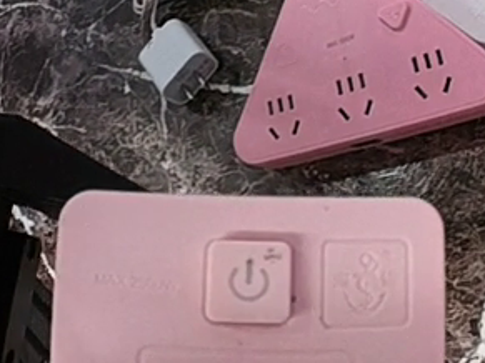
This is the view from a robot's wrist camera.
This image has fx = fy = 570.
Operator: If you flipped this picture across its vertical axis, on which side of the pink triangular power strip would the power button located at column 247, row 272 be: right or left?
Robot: Right
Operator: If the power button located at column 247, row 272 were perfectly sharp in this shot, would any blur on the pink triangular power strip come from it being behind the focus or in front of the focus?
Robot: Behind the focus
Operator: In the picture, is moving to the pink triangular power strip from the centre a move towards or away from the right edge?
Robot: Towards
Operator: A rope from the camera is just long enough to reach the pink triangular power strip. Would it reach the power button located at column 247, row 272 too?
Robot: Yes
